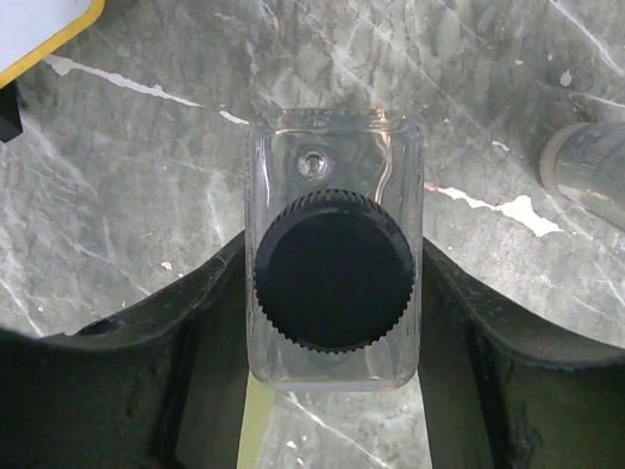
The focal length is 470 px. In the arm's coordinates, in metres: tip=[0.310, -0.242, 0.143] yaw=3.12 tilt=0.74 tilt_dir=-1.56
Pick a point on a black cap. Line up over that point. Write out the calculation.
Black cap: pixel (333, 277)
Spot straight below the gripper: (345, 245)
Offset right in the image ≈ -0.001 m
Offset up in the image ≈ 0.004 m
Image right, in the arm's axes = (cos(yaw), sin(yaw)) = (cos(3.12), sin(3.12)) = (-1.000, 0.022)
Image up, in the arm's axes = (-sin(yaw), cos(yaw)) = (-0.022, -1.000)
Move = offset right × image right + offset up × image up = -0.001 × (-1.000, 0.022) + 0.004 × (-0.022, -1.000) = (0.001, -0.004) m
Goal = tip + move = (0.310, -0.242) + (0.001, -0.004) = (0.311, -0.246) m
Distance to move = √(0.001² + (-0.004)²) = 0.004 m
Lined up to begin with (within 0.02 m)? 0.004 < 0.02, so yes
